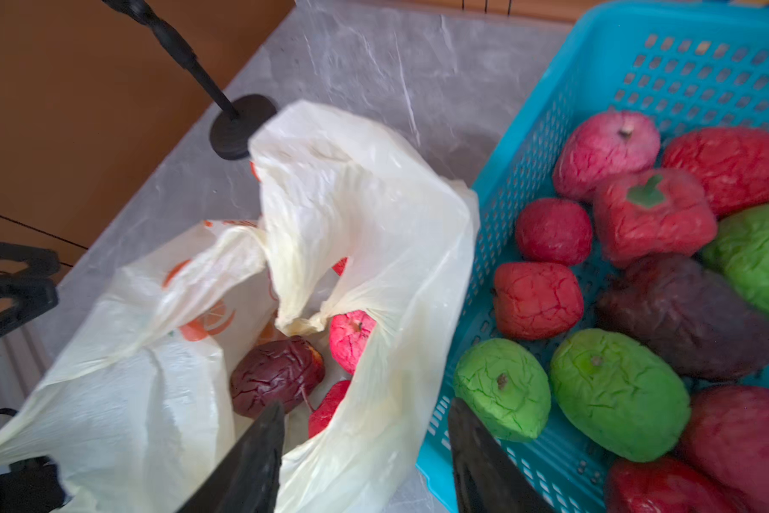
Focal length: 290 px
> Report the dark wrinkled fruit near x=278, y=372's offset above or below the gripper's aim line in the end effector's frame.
For the arm to point straight at the dark wrinkled fruit near x=278, y=372, its up/down shift in the end effector's frame is 9.9 cm down.
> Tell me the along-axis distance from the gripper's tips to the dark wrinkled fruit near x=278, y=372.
10.6 cm ahead.
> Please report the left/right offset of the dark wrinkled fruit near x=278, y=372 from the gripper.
7.3 cm left to line up with the dark wrinkled fruit near x=278, y=372.
